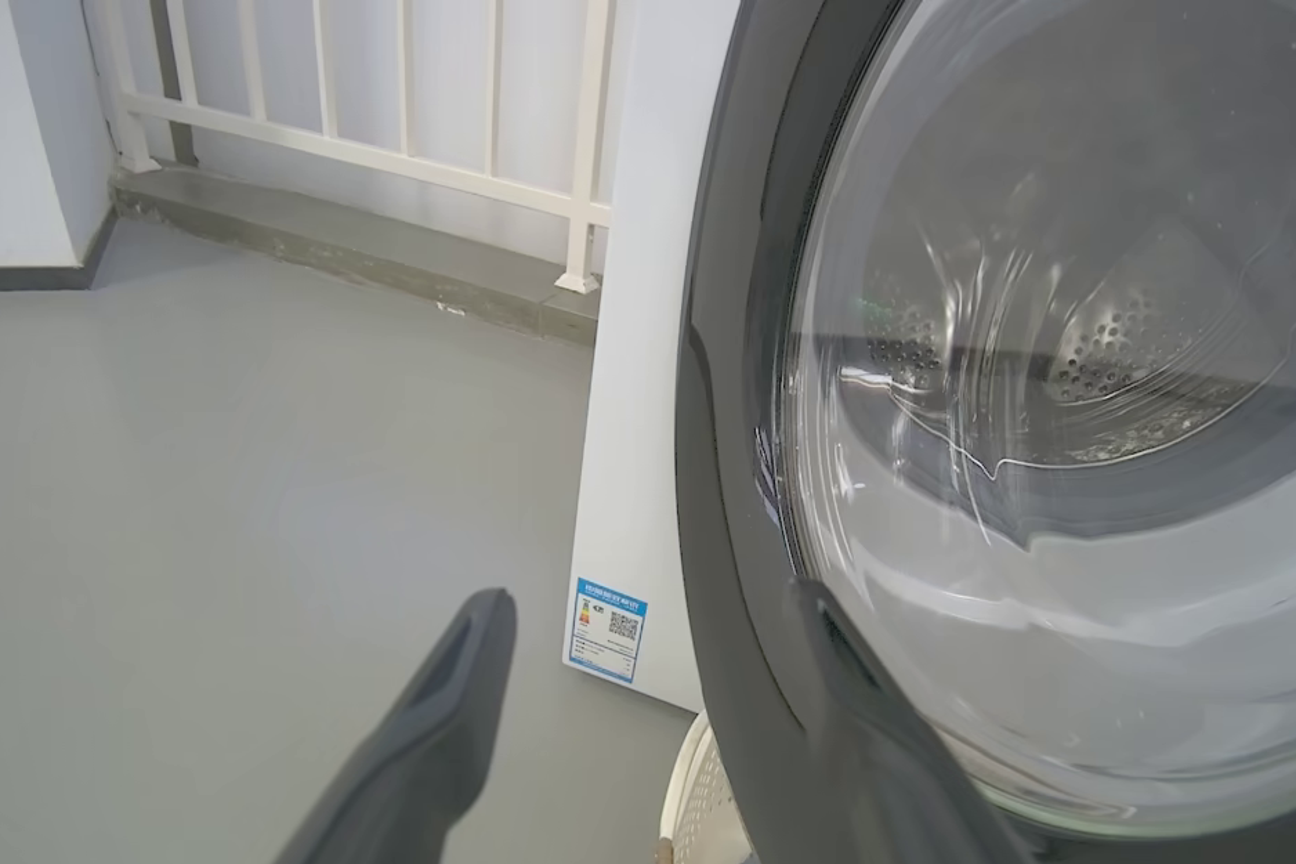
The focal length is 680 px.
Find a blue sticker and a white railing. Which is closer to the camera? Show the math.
Blue sticker: pixel (610, 629), depth ≈ 57.8 cm
White railing: pixel (365, 152), depth ≈ 119.2 cm
Depths: 57.8 < 119.2
Answer: blue sticker
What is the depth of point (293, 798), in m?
0.50
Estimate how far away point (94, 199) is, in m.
1.11
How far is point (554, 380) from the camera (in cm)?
107.4
